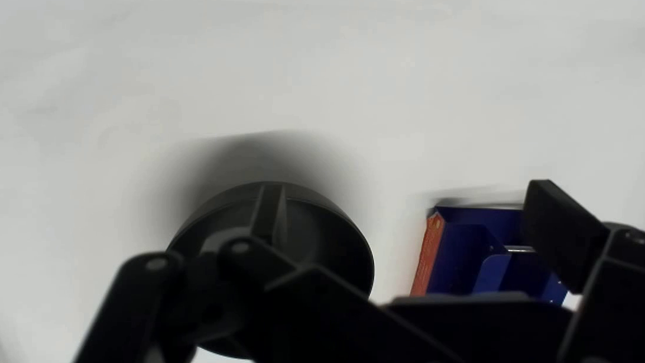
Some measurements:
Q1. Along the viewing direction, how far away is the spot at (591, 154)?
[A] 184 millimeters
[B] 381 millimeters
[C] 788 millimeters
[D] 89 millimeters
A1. B

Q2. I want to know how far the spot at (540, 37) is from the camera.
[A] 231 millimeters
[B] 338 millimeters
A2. B

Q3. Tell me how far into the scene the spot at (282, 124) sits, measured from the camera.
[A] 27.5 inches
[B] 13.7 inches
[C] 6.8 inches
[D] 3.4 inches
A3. B

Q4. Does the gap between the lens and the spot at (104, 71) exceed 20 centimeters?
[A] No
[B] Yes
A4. B

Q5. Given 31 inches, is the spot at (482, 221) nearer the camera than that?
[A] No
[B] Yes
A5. B

